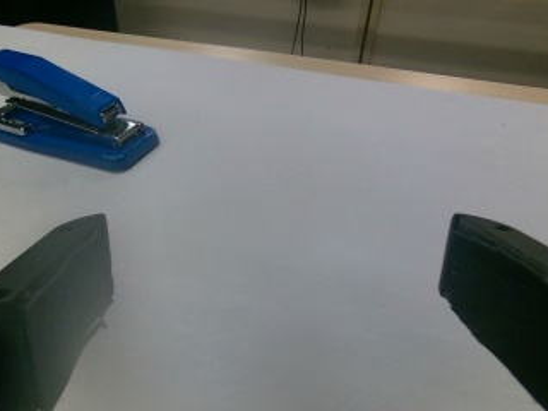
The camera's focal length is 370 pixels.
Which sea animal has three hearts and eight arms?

An octopus

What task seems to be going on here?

Possibly getting ready to grasp something

Which of point x=435, y=197 and point x=393, y=324 is at the front, depth-wise?

point x=393, y=324

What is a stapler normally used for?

It is used to fasten sheets of paper together with staples.

Estimate the distance from the camera to the stapler at x=62, y=112.

roughly 25.0 centimeters

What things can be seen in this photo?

A blue stapler, a white tabletop with a tan edge, two dark gripper fingers, and some thin dark cords in the background.

For this image, determine the depth of point x=161, y=264.

roughly 18.4 centimeters

Give the 3D distance separating the stapler at x=62, y=112 and point x=88, y=160.

roughly 4.3 centimeters

